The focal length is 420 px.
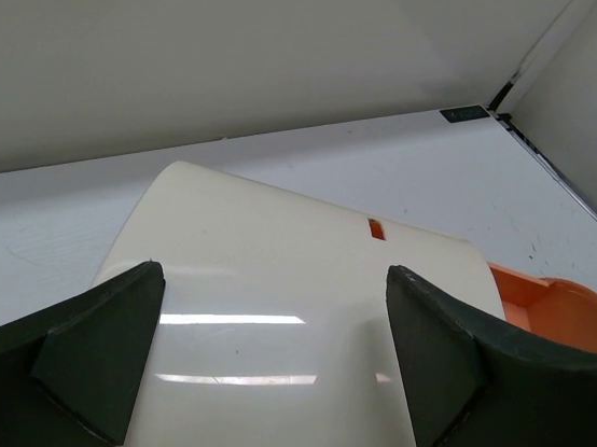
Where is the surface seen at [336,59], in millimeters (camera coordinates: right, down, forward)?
(51, -220, 570)

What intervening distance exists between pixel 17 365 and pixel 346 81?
60.0 cm

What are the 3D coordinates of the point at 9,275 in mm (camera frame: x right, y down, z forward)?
(-274, 49, 388)

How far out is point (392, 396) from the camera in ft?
0.49

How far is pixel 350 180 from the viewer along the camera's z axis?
58.5 cm

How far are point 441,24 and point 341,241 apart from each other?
53.7cm

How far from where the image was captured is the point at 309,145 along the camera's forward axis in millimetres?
604

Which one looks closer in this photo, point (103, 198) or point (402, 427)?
point (402, 427)

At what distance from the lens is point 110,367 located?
0.11 m

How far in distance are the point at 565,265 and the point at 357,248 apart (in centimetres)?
53.2

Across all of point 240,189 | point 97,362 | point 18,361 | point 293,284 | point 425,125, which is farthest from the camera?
point 425,125

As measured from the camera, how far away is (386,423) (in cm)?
14.4

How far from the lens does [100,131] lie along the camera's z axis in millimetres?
494

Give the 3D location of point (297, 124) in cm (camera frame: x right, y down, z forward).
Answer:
(-0.1, -15.0, 64.1)

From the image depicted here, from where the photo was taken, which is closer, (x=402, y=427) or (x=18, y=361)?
(x=18, y=361)

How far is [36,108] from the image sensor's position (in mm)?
434

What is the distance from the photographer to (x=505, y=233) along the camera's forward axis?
60.4cm

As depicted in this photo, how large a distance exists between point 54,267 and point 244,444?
354 millimetres

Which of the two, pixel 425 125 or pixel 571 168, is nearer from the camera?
pixel 425 125

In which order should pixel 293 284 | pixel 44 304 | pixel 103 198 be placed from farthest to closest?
1. pixel 103 198
2. pixel 44 304
3. pixel 293 284

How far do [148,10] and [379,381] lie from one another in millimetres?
406

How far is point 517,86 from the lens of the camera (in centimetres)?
81.6

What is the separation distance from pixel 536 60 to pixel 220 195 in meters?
0.80
